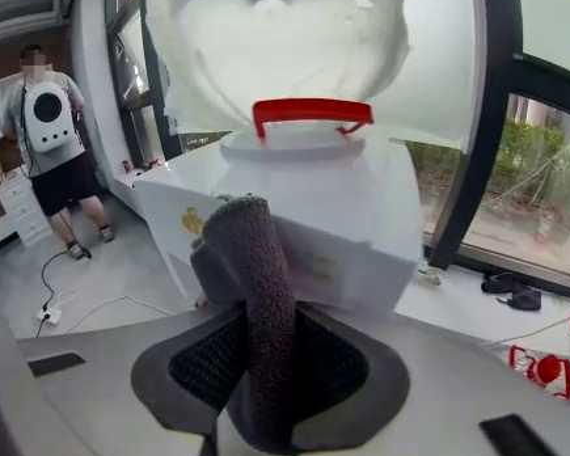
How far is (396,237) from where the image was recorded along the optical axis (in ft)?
0.328

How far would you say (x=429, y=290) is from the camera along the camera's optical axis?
58.0 centimetres

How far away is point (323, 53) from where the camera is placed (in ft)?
0.373

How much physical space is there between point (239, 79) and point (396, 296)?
0.642 ft

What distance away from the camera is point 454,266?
0.638 meters

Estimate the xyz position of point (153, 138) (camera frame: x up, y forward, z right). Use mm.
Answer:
(833, 1536, -1239)

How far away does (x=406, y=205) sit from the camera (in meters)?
0.123

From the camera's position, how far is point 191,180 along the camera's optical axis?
0.507 ft

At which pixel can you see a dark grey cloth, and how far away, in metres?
[252, 271], 0.098 metres

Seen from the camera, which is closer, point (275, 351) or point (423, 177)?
point (275, 351)

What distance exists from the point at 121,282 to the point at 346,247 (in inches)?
59.50

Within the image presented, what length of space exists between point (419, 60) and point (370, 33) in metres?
0.569

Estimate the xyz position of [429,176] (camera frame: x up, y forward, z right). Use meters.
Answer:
(0.170, 0.599, 0.506)

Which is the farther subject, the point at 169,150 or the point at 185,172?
the point at 169,150

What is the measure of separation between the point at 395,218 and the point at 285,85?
0.127 meters

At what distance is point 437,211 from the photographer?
647mm

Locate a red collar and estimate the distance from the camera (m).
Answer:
[311, 117], 0.148 m

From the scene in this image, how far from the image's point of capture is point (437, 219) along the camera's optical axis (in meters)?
0.659

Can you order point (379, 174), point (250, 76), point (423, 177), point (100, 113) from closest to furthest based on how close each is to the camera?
point (250, 76), point (379, 174), point (423, 177), point (100, 113)
